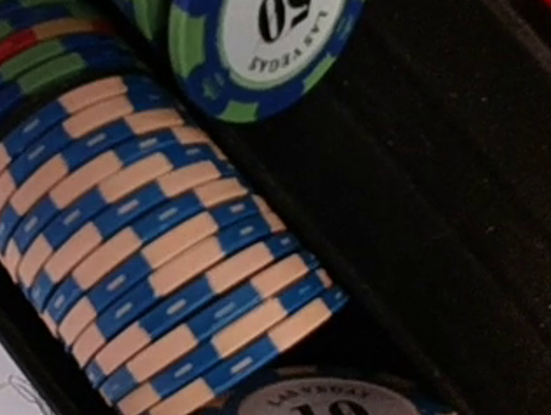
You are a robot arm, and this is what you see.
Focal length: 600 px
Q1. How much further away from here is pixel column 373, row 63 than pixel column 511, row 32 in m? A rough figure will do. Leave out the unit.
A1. 0.02

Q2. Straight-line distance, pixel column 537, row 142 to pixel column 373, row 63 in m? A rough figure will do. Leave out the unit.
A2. 0.03

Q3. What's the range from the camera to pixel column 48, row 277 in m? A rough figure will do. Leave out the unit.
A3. 0.08

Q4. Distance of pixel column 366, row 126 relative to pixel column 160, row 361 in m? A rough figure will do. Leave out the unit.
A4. 0.05

